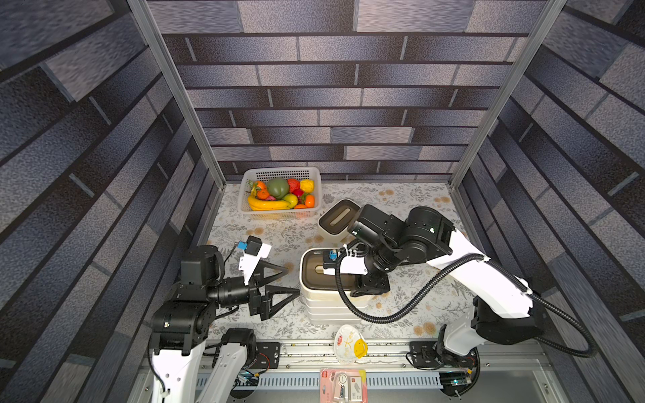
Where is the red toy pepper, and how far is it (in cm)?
(294, 184), 113.4 cm
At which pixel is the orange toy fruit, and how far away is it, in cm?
(310, 200), 108.9 cm
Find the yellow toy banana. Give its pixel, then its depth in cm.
(256, 204), 101.4 cm
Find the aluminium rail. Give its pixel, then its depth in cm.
(305, 360), 75.2 cm
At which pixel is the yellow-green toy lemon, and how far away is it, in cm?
(292, 198), 104.4 cm
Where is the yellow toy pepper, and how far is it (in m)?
(306, 185), 1.137 m
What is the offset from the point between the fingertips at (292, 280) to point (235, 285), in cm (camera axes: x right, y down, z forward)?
-10.6, -1.1, -6.7
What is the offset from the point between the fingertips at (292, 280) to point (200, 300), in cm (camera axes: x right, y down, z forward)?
-15.3, -0.1, -11.5
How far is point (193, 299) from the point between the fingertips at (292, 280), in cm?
20.1
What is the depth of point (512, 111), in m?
0.89
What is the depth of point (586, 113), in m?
0.63
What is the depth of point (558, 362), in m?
0.71
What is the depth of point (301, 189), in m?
1.14
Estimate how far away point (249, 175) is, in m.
1.14
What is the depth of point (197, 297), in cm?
44.2
